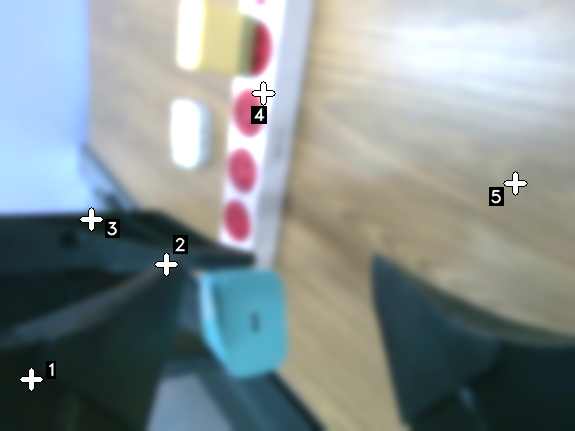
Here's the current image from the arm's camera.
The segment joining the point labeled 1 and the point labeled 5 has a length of 195 mm.
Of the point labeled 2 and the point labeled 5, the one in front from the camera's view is the point labeled 2.
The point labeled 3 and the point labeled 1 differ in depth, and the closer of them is the point labeled 1.
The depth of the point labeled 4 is 252 mm.
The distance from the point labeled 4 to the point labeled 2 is 164 mm.
